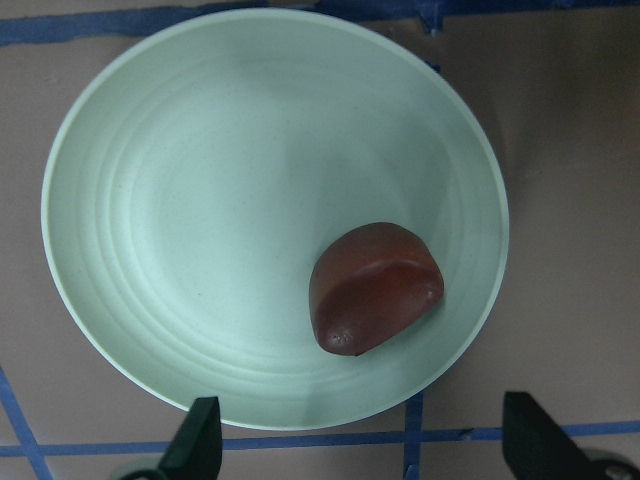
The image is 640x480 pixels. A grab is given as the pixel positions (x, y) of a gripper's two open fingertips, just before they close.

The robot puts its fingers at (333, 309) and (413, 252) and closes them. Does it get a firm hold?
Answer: No

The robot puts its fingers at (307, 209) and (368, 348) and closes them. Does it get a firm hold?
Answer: Yes

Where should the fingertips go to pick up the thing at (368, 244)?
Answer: [[299, 327], [438, 214]]

